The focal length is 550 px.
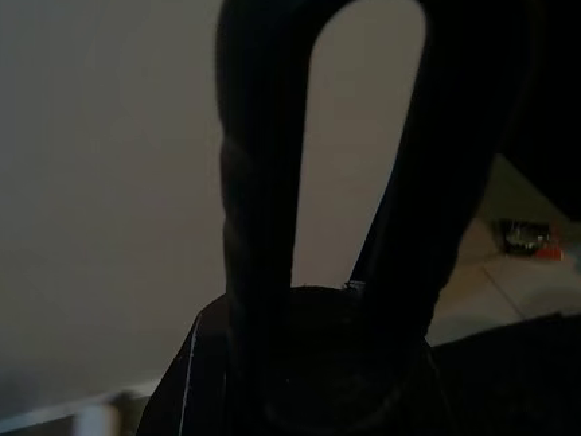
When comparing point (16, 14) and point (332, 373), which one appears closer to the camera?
point (332, 373)

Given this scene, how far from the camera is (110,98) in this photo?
412 millimetres

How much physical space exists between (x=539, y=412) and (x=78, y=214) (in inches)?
30.30

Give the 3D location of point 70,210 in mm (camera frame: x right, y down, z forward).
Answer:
(-191, -6, 460)

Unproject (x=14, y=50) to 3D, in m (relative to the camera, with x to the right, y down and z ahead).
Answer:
(-0.190, -0.115, 0.359)

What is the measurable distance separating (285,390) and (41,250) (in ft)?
1.518

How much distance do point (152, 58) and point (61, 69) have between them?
0.220ft

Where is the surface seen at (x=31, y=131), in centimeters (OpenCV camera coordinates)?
(-19.8, -6.6, 40.1)

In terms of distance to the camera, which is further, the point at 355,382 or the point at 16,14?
the point at 16,14

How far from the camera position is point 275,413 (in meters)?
0.067

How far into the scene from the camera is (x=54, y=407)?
0.637 meters

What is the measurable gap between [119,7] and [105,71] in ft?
0.162

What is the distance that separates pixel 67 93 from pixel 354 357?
0.384 metres

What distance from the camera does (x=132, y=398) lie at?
682 millimetres

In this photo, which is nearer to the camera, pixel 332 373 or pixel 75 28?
pixel 332 373

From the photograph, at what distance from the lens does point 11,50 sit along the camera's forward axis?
0.359 m

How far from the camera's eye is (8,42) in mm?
355

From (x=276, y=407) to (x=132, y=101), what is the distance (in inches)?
15.38

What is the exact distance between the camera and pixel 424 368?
7.5cm

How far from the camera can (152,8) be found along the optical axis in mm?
381

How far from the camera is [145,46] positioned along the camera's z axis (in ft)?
1.302
